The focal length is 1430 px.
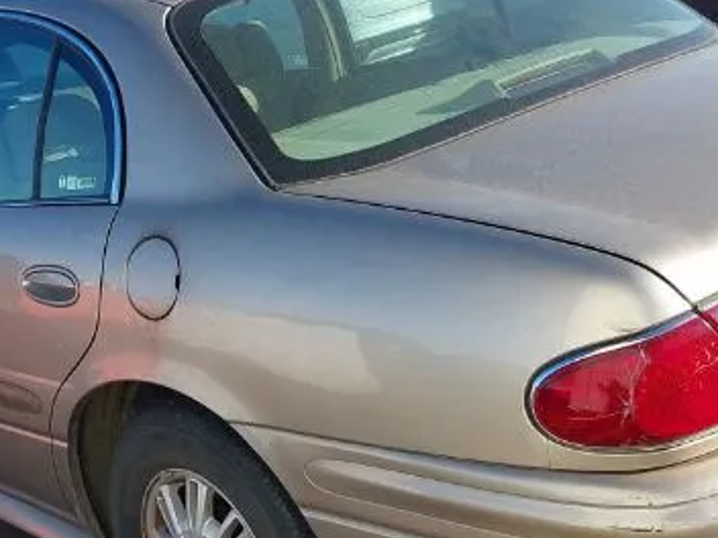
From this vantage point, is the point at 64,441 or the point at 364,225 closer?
the point at 364,225

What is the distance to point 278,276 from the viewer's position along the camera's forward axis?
275 centimetres

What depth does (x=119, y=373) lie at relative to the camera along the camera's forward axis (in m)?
3.08

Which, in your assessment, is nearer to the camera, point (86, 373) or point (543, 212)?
point (543, 212)

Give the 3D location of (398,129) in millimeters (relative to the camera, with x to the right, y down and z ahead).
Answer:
(86, -305, 3125)

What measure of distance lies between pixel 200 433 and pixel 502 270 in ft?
2.77

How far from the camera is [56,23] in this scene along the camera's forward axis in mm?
3480

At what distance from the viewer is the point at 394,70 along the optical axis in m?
3.39

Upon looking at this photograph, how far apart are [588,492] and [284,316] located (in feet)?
2.22

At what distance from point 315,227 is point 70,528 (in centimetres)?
127

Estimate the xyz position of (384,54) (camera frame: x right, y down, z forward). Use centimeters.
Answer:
(6, -52, 347)

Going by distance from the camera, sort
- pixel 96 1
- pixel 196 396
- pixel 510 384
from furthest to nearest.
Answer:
1. pixel 96 1
2. pixel 196 396
3. pixel 510 384

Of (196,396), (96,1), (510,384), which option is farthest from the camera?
(96,1)

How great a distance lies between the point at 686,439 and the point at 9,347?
5.62 feet

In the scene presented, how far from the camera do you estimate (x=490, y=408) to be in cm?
245

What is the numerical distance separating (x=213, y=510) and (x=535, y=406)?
974mm

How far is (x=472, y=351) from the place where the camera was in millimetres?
2460

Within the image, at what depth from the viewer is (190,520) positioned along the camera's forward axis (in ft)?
10.4

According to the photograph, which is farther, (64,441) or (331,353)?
(64,441)

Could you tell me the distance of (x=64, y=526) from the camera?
141 inches

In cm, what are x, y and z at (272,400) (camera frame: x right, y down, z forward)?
(-17, 26, 276)

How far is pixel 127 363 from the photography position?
305cm

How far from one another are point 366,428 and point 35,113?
1.36 meters
